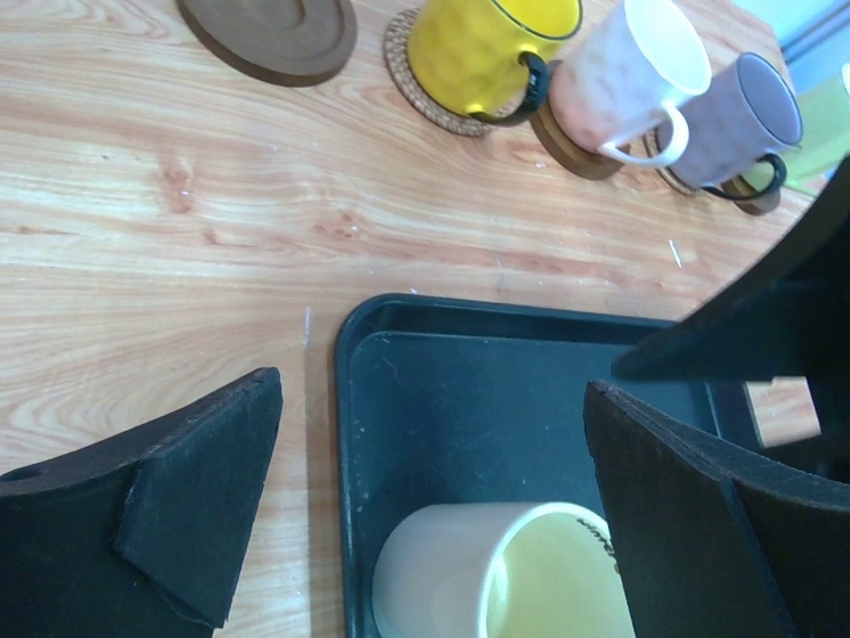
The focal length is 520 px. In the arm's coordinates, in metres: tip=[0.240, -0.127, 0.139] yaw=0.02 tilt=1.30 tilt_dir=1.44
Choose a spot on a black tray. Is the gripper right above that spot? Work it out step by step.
Black tray: pixel (461, 392)
Going straight down, the gripper lands at: (305, 448)
Gap right in the picture ≈ 0.090 m
Gap up in the picture ≈ 0.041 m
Picture right, in the arm's axes = (cos(yaw), sin(yaw)) = (cos(0.02), sin(0.02)) = (1.000, 0.020)
Picture up, in the arm's axes = (-sin(yaw), cos(yaw)) = (-0.020, 1.000)
Move = gap right × picture right + gap up × picture up = 0.090 × (1.000, 0.020) + 0.041 × (-0.020, 1.000) = (0.089, 0.043) m
Target = tip + move = (0.240, -0.127) + (0.089, 0.043) = (0.329, -0.084) m
Length of the move = √(0.089² + 0.043²) = 0.099 m
Lined up (within 0.02 m)? 0.099 ≥ 0.02, so no
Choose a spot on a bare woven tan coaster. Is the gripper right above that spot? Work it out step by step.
Bare woven tan coaster: pixel (458, 125)
Going straight down, the gripper lands at: (305, 448)
Gap right in the picture ≈ 0.080 m
Gap up in the picture ≈ 0.232 m
Picture right, in the arm's axes = (cos(yaw), sin(yaw)) = (cos(0.02), sin(0.02)) = (1.000, 0.020)
Picture up, in the arm's axes = (-sin(yaw), cos(yaw)) = (-0.020, 1.000)
Move = gap right × picture right + gap up × picture up = 0.080 × (1.000, 0.020) + 0.232 × (-0.020, 1.000) = (0.075, 0.234) m
Target = tip + move = (0.240, -0.127) + (0.075, 0.234) = (0.315, 0.107) m
Length of the move = √(0.075² + 0.234²) = 0.246 m
Lined up (within 0.02 m)? 0.246 ≥ 0.02, so no
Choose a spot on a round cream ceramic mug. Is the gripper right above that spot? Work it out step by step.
Round cream ceramic mug: pixel (476, 570)
Going straight down, the gripper lands at: (305, 448)
Gap right in the picture ≈ 0.045 m
Gap up in the picture ≈ -0.050 m
Picture right, in the arm's axes = (cos(yaw), sin(yaw)) = (cos(0.02), sin(0.02)) = (1.000, 0.020)
Picture up, in the arm's axes = (-sin(yaw), cos(yaw)) = (-0.020, 1.000)
Move = gap right × picture right + gap up × picture up = 0.045 × (1.000, 0.020) + (-0.050) × (-0.020, 1.000) = (0.046, -0.049) m
Target = tip + move = (0.240, -0.127) + (0.046, -0.049) = (0.286, -0.176) m
Length of the move = √(0.046² + (-0.049)²) = 0.067 m
Lined up (within 0.02 m)? 0.067 ≥ 0.02, so no
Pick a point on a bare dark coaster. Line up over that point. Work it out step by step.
Bare dark coaster: pixel (294, 43)
Going straight down, the gripper lands at: (305, 448)
Gap right in the picture ≈ -0.040 m
Gap up in the picture ≈ 0.238 m
Picture right, in the arm's axes = (cos(yaw), sin(yaw)) = (cos(0.02), sin(0.02)) = (1.000, 0.020)
Picture up, in the arm's axes = (-sin(yaw), cos(yaw)) = (-0.020, 1.000)
Move = gap right × picture right + gap up × picture up = -0.040 × (1.000, 0.020) + 0.238 × (-0.020, 1.000) = (-0.045, 0.237) m
Target = tip + move = (0.240, -0.127) + (-0.045, 0.237) = (0.195, 0.110) m
Length of the move = √((-0.045)² + 0.237²) = 0.241 m
Lined up already (within 0.02 m)? 0.241 ≥ 0.02, so no
